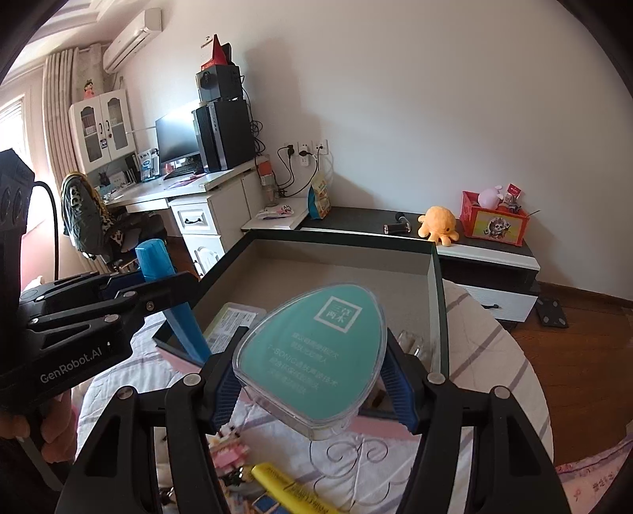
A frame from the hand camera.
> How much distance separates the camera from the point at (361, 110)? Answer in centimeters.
100.5 centimeters
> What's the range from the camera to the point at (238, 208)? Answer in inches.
46.2 inches
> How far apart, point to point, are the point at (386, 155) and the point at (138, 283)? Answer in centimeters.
123.8 centimeters
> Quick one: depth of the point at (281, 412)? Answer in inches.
3.0 inches
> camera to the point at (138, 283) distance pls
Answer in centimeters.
13.4 centimeters
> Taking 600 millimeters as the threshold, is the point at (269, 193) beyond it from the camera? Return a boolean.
True
